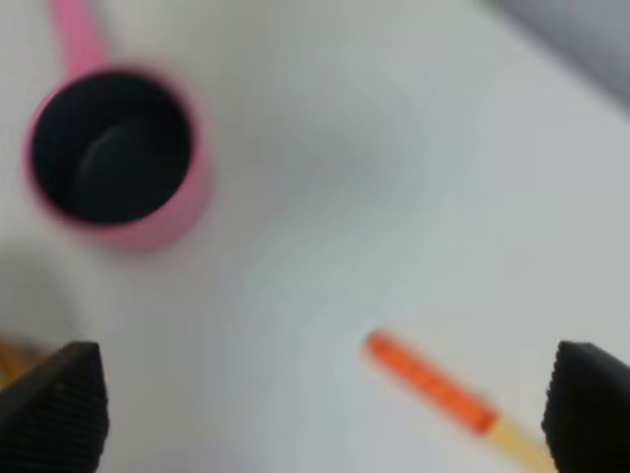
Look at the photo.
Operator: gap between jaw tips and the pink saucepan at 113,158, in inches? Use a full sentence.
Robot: The straight-line distance between the gripper tips and the pink saucepan at 113,158 is 10.4 in.
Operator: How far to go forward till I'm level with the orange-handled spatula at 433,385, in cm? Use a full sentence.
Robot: Projected onto the approach axis, the distance from the fingertips to the orange-handled spatula at 433,385 comes to 16.3 cm.
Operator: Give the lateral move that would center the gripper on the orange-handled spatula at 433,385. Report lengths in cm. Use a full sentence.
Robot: In the left-right direction, the orange-handled spatula at 433,385 is displaced from the claw by 6.4 cm right.
